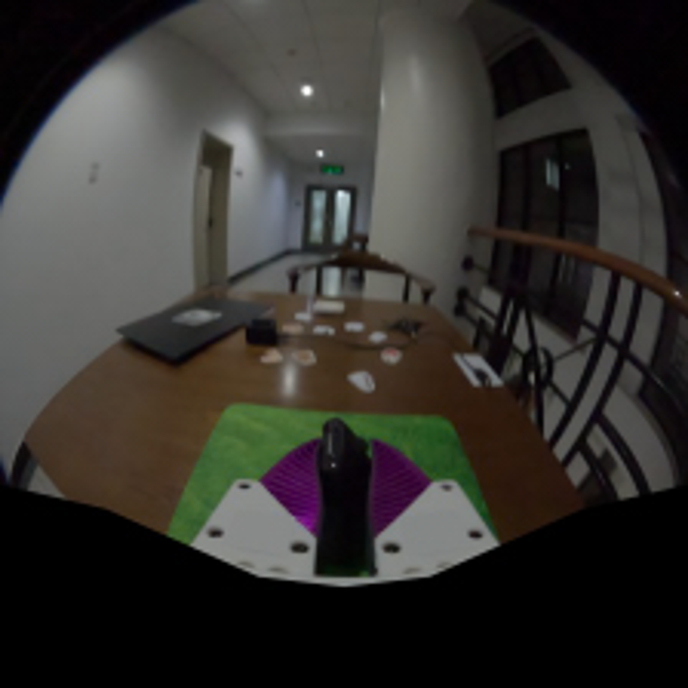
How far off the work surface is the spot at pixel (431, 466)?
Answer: 0.0 centimetres
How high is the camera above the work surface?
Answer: 19.5 centimetres
